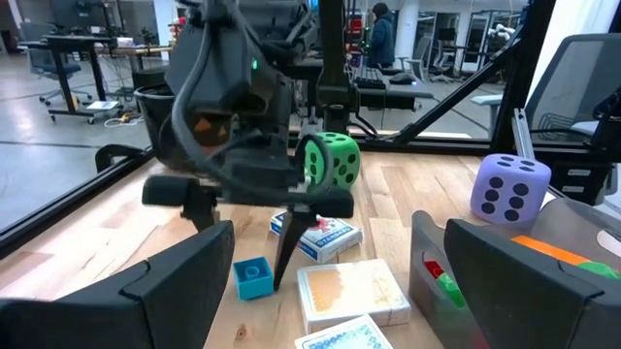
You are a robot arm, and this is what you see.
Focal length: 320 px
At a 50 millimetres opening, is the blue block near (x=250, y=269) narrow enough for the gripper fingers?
Yep
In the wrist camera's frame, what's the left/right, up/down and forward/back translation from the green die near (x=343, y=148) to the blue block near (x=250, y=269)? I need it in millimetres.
109 millimetres to the left, 136 millimetres down, 173 millimetres back
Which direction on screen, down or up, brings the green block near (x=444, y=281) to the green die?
Up
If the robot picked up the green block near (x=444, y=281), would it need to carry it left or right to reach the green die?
Left
